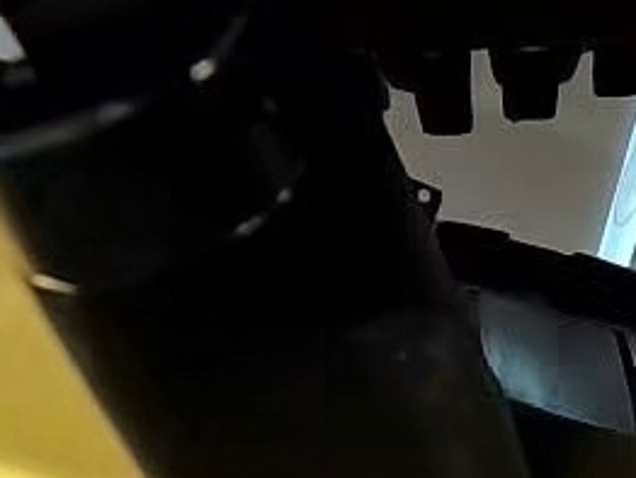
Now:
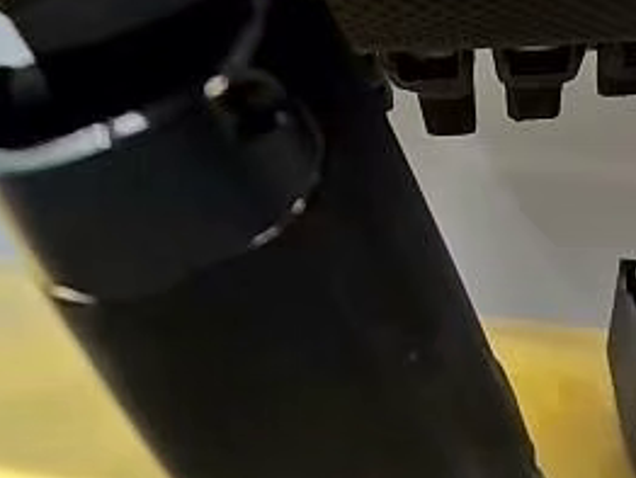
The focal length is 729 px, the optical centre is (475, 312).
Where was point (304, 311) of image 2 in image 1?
on the gripper
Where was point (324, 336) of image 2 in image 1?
on the gripper
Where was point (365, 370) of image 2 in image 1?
on the gripper
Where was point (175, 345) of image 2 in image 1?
on the gripper
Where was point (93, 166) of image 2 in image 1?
on the gripper
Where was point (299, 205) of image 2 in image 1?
on the gripper
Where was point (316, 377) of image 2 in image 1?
on the gripper
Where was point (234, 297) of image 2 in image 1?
on the gripper
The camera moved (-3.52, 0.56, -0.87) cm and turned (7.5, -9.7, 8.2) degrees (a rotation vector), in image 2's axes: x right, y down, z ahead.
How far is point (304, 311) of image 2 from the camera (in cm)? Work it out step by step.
In image 1: it moves with the camera, so can't triangulate
Depth: about 6.2 cm
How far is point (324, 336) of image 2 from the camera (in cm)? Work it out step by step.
In image 1: it moves with the camera, so can't triangulate
Depth: about 6.3 cm
